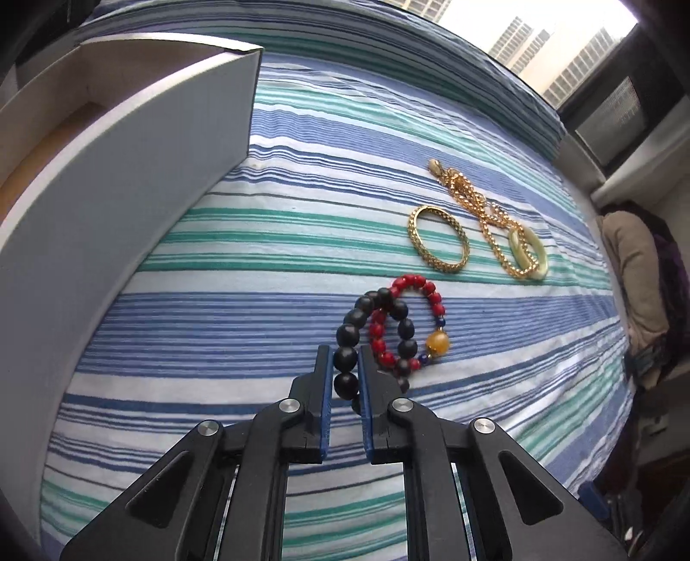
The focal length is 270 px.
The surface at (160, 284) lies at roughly 14 centimetres from the camera.
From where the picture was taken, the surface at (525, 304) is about 24 centimetres away.
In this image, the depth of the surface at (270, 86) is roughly 25 centimetres.
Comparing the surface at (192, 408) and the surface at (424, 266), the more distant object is the surface at (424, 266).
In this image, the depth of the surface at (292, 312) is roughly 17 centimetres.
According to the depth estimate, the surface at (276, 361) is 15 centimetres from the camera.
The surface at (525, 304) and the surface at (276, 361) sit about 26 centimetres from each other.
